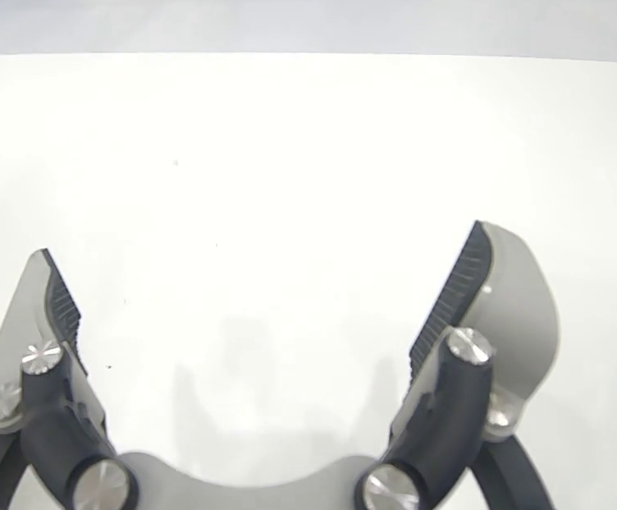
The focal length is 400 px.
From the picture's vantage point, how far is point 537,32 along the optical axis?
1598 mm

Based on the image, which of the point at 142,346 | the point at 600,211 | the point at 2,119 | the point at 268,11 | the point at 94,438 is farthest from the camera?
the point at 268,11

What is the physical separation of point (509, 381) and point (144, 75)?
1.577 feet

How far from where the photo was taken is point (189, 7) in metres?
2.036

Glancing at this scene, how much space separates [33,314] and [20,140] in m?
0.419

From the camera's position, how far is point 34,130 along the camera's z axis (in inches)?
15.50

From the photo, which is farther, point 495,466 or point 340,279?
point 340,279

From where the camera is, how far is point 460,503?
207mm

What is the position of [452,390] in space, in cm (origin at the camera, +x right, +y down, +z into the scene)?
(2.7, 2.5, 8.0)

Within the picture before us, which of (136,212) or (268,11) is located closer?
(136,212)

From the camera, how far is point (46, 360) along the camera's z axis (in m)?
0.074

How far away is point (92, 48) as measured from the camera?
6.179ft

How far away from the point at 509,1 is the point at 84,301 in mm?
2124

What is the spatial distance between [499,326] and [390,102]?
333 millimetres

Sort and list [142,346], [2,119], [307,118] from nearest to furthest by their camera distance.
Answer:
[142,346], [307,118], [2,119]

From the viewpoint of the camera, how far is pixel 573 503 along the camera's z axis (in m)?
0.207

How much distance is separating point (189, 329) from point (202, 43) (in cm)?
191.2

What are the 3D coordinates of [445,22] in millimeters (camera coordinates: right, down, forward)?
(591, -975, 1691)

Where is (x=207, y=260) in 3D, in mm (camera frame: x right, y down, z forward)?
(-70, 4, 289)

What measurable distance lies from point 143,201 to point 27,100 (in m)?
0.275

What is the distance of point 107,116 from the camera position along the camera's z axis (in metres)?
0.398

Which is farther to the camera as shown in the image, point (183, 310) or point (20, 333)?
point (183, 310)

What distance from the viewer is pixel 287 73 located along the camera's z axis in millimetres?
414
